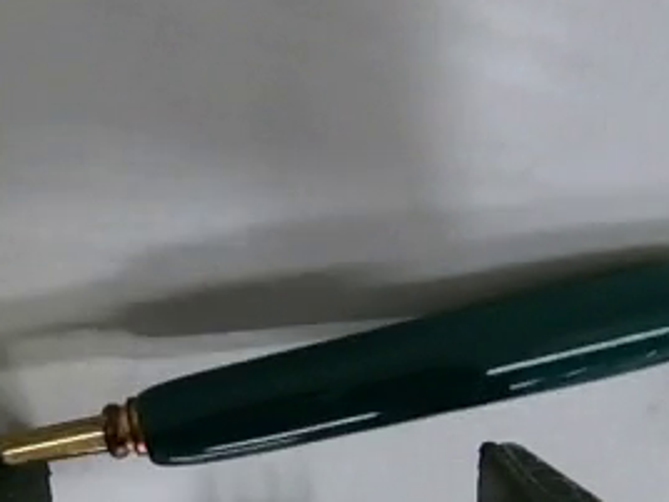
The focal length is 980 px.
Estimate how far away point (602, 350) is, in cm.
13.3
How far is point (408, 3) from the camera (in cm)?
9.6
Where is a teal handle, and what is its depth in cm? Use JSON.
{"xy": [612, 323], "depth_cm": 13.2}
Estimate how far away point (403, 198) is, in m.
0.118
